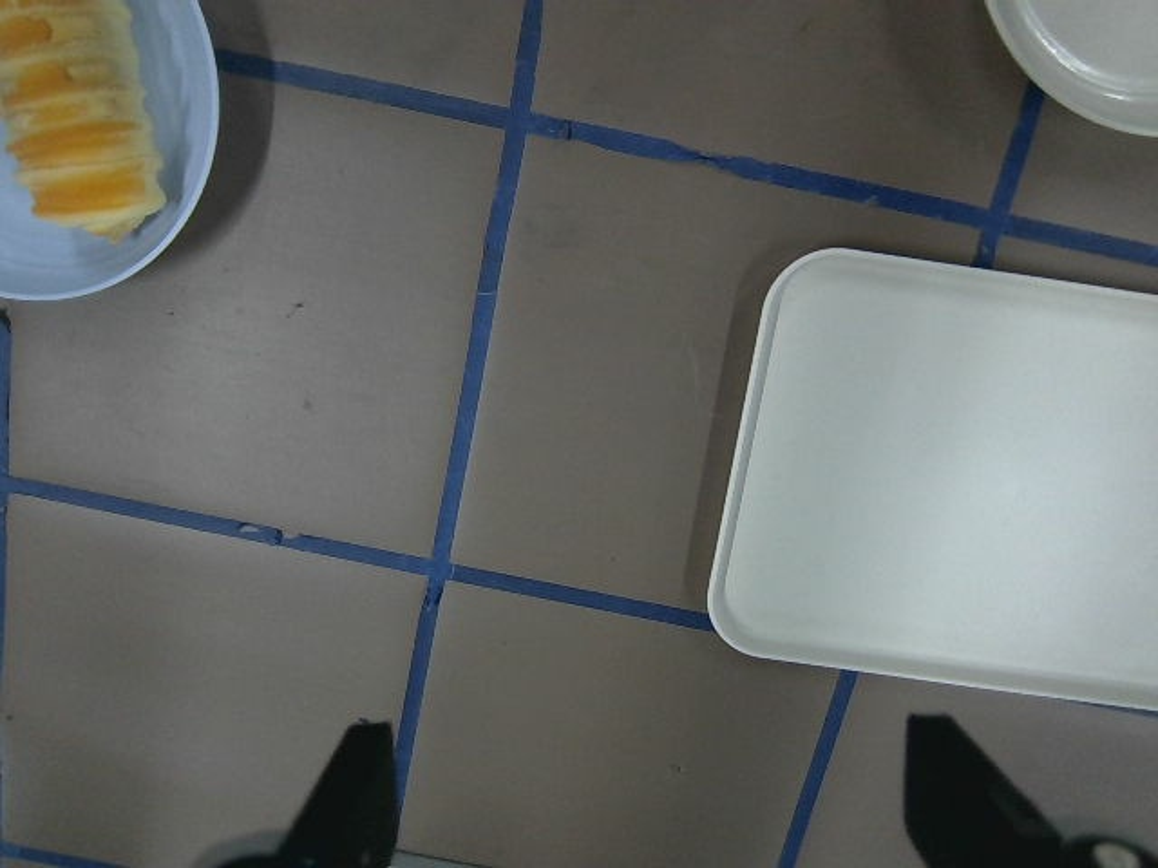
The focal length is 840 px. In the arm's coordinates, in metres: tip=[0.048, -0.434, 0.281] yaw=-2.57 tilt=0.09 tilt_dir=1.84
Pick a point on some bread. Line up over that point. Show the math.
Bread: pixel (75, 116)
Going straight down, the gripper lands at: (620, 436)
Error right in the picture ≈ -0.237 m
Error up in the picture ≈ 0.158 m
Picture right, in the arm's axes = (cos(yaw), sin(yaw)) = (cos(-2.57), sin(-2.57)) = (-0.841, -0.541)
Picture up, in the arm's axes = (-sin(yaw), cos(yaw)) = (0.541, -0.841)
Move = error right × picture right + error up × picture up = -0.237 × (-0.841, -0.541) + 0.158 × (0.541, -0.841) = (0.285, -0.005) m
New position = tip + move = (0.048, -0.434) + (0.285, -0.005) = (0.333, -0.439) m
Distance to move = √(0.285² + (-0.005)²) = 0.285 m
Lined up to begin with (within 0.02 m)? 0.285 ≥ 0.02, so no
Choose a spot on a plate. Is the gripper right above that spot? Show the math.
Plate: pixel (49, 261)
Going straight down, the gripper lands at: (620, 436)
Error right in the picture ≈ -0.285 m
Error up in the picture ≈ 0.097 m
Picture right, in the arm's axes = (cos(yaw), sin(yaw)) = (cos(-2.57), sin(-2.57)) = (-0.841, -0.541)
Picture up, in the arm's axes = (-sin(yaw), cos(yaw)) = (0.541, -0.841)
Move = error right × picture right + error up × picture up = -0.285 × (-0.841, -0.541) + 0.097 × (0.541, -0.841) = (0.292, 0.073) m
New position = tip + move = (0.048, -0.434) + (0.292, 0.073) = (0.340, -0.361) m
Distance to move = √(0.292² + 0.073²) = 0.301 m
Lined up (within 0.02 m)? 0.301 ≥ 0.02, so no
